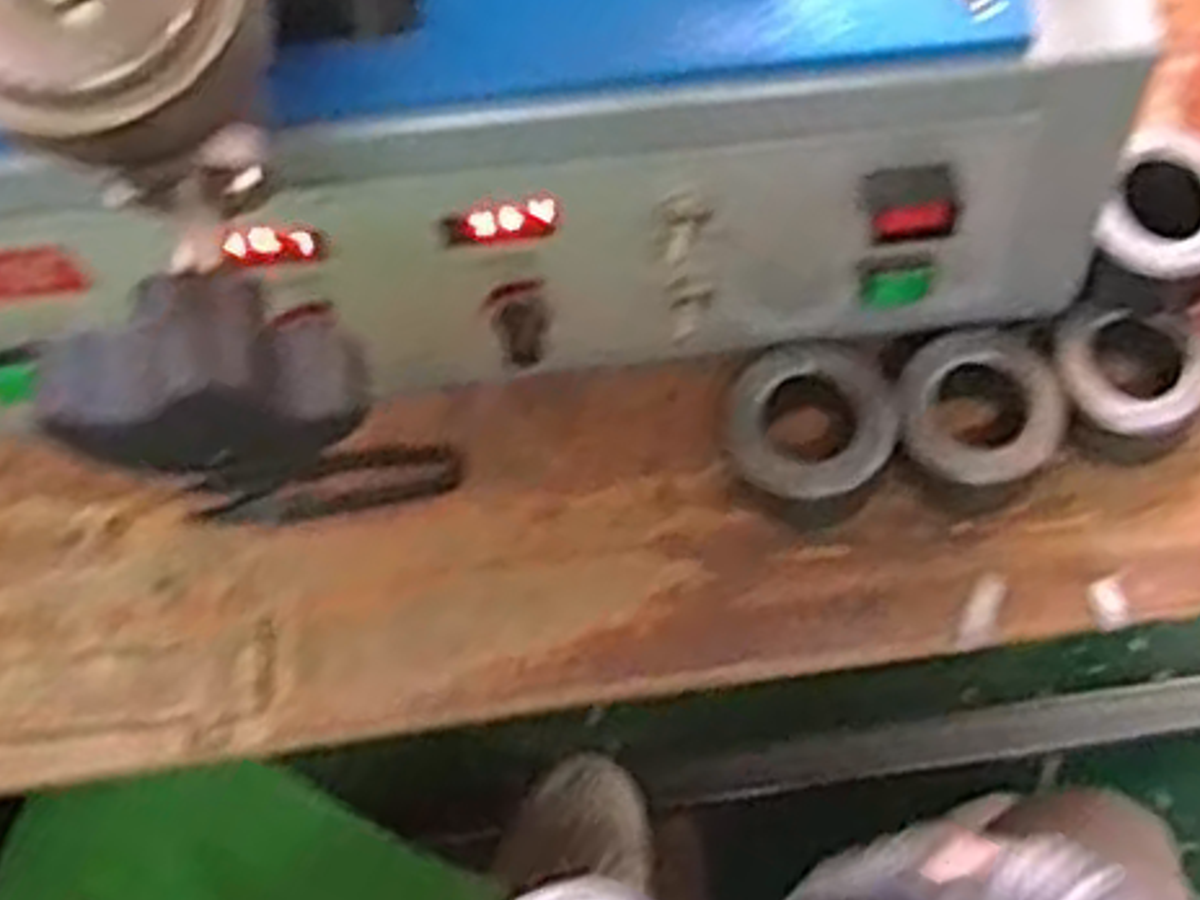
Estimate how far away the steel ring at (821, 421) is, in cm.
54.3
